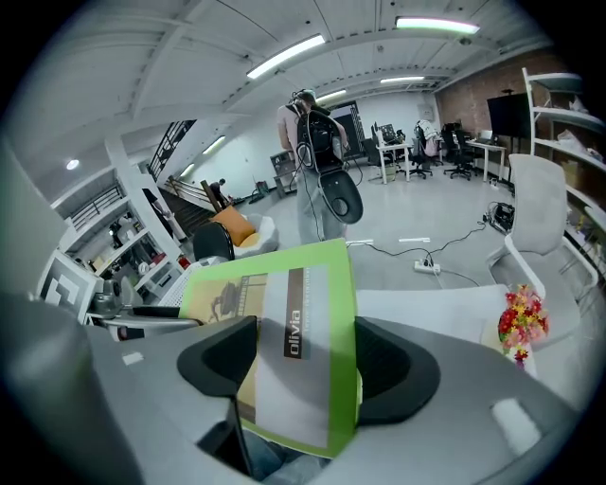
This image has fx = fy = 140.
Camera-to-point <282, 173> range?
398 cm.

Distance of point <410, 224> from the lens?
138 cm.

Let me know the depth of point <235, 271>.
13 cm.

